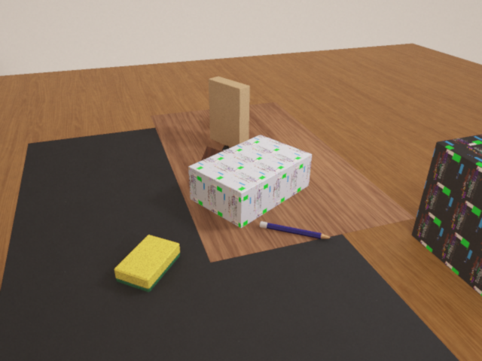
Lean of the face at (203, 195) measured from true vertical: 0°
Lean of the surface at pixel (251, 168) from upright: 90°
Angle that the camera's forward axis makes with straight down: 60°
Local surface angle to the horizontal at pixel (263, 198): 90°
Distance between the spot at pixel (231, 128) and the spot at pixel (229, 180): 29.1 cm
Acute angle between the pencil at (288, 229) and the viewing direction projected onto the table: 72°
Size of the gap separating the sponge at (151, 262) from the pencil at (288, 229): 15.4 cm
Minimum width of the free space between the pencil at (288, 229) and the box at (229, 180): 1.9 cm
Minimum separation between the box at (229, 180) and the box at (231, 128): 8.0 cm
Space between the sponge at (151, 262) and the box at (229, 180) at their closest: 12.3 cm
